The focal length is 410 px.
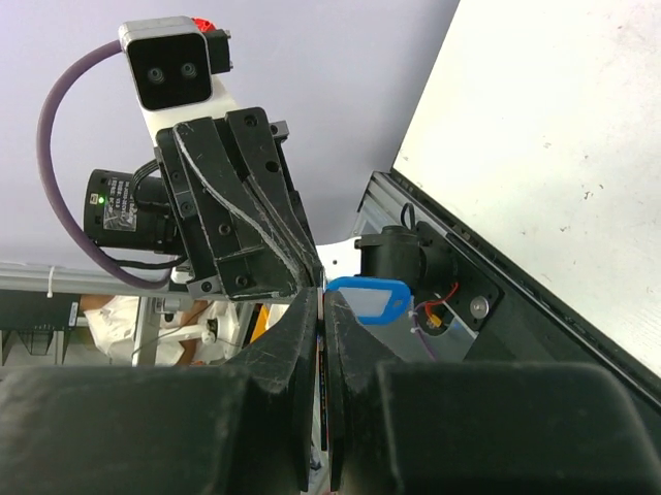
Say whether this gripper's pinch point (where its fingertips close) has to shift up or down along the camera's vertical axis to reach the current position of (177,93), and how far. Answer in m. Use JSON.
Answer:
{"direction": "up", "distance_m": 0.108}

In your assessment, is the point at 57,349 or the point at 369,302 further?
the point at 57,349

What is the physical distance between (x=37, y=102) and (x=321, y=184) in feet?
1.501

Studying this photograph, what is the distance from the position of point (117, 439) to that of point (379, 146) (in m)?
0.787

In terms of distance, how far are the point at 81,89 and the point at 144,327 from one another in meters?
0.525

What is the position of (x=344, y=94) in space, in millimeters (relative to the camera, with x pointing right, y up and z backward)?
(28, 264, -706)

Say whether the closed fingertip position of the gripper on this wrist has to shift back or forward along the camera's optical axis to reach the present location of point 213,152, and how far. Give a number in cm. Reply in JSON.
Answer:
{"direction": "forward", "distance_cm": 6.7}

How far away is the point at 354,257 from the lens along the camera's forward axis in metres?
0.528

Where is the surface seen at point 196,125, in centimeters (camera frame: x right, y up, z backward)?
(-7.1, 6.5, -21.9)

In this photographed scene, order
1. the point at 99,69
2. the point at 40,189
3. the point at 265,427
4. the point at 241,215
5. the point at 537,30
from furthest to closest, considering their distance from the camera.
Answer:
1. the point at 40,189
2. the point at 99,69
3. the point at 537,30
4. the point at 241,215
5. the point at 265,427

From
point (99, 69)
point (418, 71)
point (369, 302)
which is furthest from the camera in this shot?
point (418, 71)

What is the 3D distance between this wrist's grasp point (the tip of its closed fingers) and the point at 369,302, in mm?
23

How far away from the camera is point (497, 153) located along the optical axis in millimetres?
538

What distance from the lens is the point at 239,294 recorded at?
216 millimetres

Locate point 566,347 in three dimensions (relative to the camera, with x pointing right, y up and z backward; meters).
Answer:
(0.251, -0.106, -0.424)

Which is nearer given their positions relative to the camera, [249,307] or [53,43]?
[53,43]

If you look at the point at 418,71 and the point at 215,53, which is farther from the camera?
the point at 418,71

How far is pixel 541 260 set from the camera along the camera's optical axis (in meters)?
0.462

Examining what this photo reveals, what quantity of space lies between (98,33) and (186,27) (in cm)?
41.7

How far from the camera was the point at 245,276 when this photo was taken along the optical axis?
219 millimetres

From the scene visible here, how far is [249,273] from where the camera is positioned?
22.0cm

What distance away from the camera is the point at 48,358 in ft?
7.981

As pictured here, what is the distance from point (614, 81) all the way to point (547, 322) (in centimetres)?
26.0

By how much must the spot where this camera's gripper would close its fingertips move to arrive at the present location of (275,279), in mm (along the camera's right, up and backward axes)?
(-23, 2, -50)

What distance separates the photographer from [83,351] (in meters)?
2.574

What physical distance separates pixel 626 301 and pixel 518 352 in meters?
0.133

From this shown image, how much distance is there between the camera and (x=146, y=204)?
0.284 m
